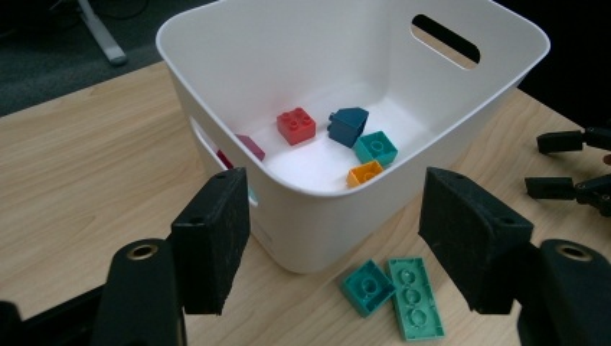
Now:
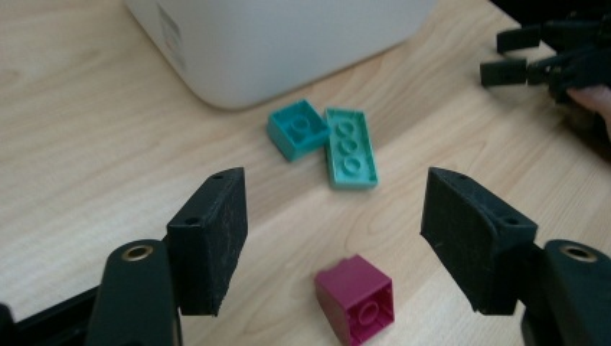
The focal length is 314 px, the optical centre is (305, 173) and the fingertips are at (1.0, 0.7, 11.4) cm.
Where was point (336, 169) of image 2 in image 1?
[404, 319]
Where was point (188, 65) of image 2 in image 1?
[273, 239]
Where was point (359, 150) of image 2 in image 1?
[423, 301]
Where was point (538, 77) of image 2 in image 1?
[587, 199]
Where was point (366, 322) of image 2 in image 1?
out of view
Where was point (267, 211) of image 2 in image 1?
out of view
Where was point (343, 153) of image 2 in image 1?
[408, 303]
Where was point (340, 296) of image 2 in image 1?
out of view
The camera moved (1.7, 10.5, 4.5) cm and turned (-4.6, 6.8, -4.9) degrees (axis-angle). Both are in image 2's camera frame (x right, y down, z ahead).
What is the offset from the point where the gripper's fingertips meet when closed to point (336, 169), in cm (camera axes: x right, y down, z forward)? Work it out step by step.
Match in image 1: (404, 319)
Lens distortion: small
Corrected for the turn = (404, 319) rotated by (4.6, -6.8, 4.9) degrees = (351, 292)
Parallax in y = 292 - 169 = 123 px
Pixels from centre = 292 - 173 = 119 px
Depth = (focal length * move down - pixels from centre * move ahead) / parallax = (314 * 10.5 - 119 * 4.5) / 123 = (3297 - 535.5) / 123 = 2761.5 / 123 = 22.5 cm
Right of the camera = (x - centre x) * depth / focal length = (336 - 305) * 22.5 / 314 = 2.2 cm
Down from the camera = (y - centre y) * depth / focal length = (169 - 173) * 22.5 / 314 = -0.3 cm
Offset = (right, down, depth) - fingertips = (2.2, -0.3, 22.5) - (1.0, 0.7, 11.4) = (1.2, -1.0, 11.1) cm
Would the fingertips close on that exact spot? no
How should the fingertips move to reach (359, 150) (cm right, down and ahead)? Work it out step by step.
Match in image 1: (423, 301)
Lens distortion: small
Corrected for the turn = (423, 301) rotated by (4.6, -6.8, 4.9) degrees = (370, 276)
Parallax in y = 276 - 150 = 126 px
Pixels from centre = 276 - 173 = 103 px
Depth = (focal length * move down - pixels from centre * move ahead) / parallax = (314 * 10.5 - 103 * 4.5) / 126 = (3297 - 463.5) / 126 = 2833.5 / 126 = 22.5 cm
Right of the camera = (x - centre x) * depth / focal length = (359 - 305) * 22.5 / 314 = 3.9 cm
Down from the camera = (y - centre y) * depth / focal length = (150 - 173) * 22.5 / 314 = -1.6 cm
Offset = (right, down, depth) - fingertips = (3.9, -1.6, 22.5) - (1.0, 0.7, 11.4) = (2.9, -2.3, 11.1) cm
Would the fingertips close on that exact spot? no
